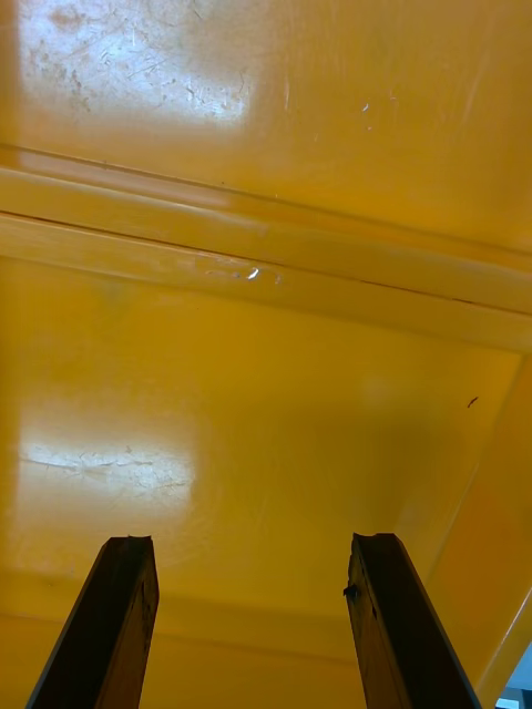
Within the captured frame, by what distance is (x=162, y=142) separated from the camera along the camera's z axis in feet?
0.656

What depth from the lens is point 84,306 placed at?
22.6 cm

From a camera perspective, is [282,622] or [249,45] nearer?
[249,45]

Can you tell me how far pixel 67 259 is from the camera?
0.155m

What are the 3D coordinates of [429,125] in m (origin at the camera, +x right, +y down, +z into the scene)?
(0.080, -0.100, 0.197)

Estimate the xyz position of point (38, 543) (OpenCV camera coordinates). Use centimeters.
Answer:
(-14.1, 13.0, 28.1)

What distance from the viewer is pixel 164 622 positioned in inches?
11.94

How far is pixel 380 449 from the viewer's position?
256mm

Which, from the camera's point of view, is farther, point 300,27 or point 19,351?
point 19,351

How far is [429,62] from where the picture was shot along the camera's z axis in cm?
18.9

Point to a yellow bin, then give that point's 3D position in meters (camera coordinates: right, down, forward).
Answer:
(266,421), at (0.006, 0.044, 0.249)

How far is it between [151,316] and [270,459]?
0.356ft

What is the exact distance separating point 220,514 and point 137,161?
8.15 inches

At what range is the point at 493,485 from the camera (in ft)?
0.797

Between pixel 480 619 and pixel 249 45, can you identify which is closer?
pixel 249 45

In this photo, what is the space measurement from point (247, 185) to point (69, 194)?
8.7 centimetres

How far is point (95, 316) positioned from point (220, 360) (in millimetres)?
69

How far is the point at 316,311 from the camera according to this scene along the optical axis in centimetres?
16.1
